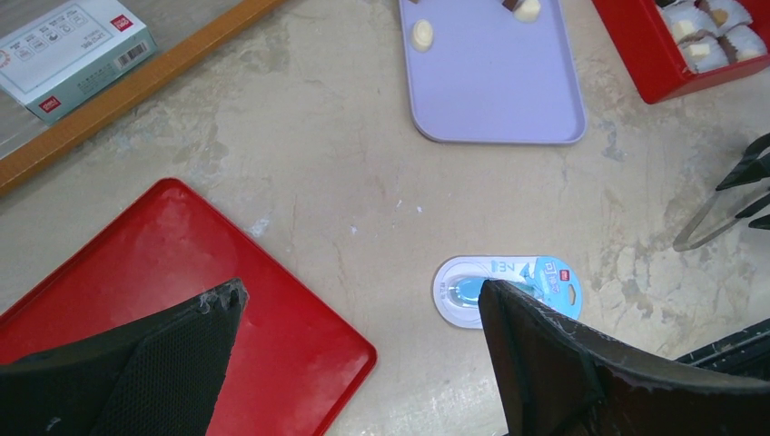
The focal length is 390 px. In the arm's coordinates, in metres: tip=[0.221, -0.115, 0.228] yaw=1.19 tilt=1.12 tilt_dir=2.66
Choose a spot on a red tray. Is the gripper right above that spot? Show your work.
Red tray: pixel (169, 250)
Where the gripper would land: (328, 313)
Error right in the image ≈ -0.139 m
Error up in the image ≈ 0.050 m
Image right, in the arm's axes = (cos(yaw), sin(yaw)) = (cos(1.19), sin(1.19)) = (0.372, 0.928)
Image up, in the arm's axes = (-sin(yaw), cos(yaw)) = (-0.928, 0.372)
Move = error right · image right + error up · image up = -0.139 · (0.372, 0.928) + 0.050 · (-0.928, 0.372) = (-0.098, -0.110) m
New position = tip + move = (0.221, -0.115) + (-0.098, -0.110) = (0.123, -0.225) m
Distance to move = √((-0.098)² + (-0.110)²) = 0.147 m
Lined up (within 0.02 m)? 0.147 ≥ 0.02, so no
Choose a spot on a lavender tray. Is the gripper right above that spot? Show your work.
Lavender tray: pixel (493, 77)
Where the gripper would land: (328, 313)
Error right in the image ≈ 0.179 m
Error up in the image ≈ 0.274 m
Image right, in the arm's axes = (cos(yaw), sin(yaw)) = (cos(1.19), sin(1.19)) = (0.372, 0.928)
Image up, in the arm's axes = (-sin(yaw), cos(yaw)) = (-0.928, 0.372)
Move = error right · image right + error up · image up = 0.179 · (0.372, 0.928) + 0.274 · (-0.928, 0.372) = (-0.188, 0.268) m
New position = tip + move = (0.221, -0.115) + (-0.188, 0.268) = (0.033, 0.153) m
Distance to move = √((-0.188)² + 0.268²) = 0.327 m
Lined up (within 0.02 m)? 0.327 ≥ 0.02, so no
